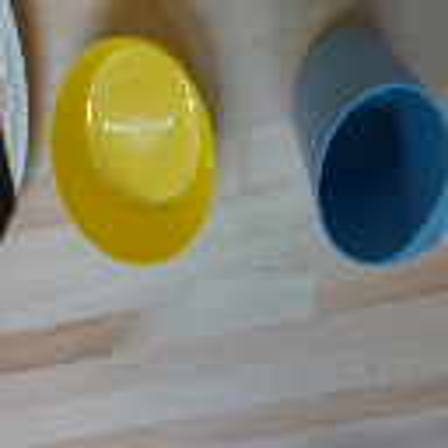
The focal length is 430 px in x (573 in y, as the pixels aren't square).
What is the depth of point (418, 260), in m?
0.392
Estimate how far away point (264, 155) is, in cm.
35.8
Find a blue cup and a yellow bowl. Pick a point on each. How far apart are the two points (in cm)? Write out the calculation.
Blue cup: pixel (372, 141), depth ~ 34.8 cm
Yellow bowl: pixel (134, 148), depth ~ 35.3 cm
Gap across the image ~ 19.2 cm
Depth gap = 35.3 - 34.8 = 0.5 cm
Total distance = sqrt(gap across the image**2 + depth gap**2) = sqrt(19.2**2 + 0.5**2) = 19.2 cm
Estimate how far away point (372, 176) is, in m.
0.326
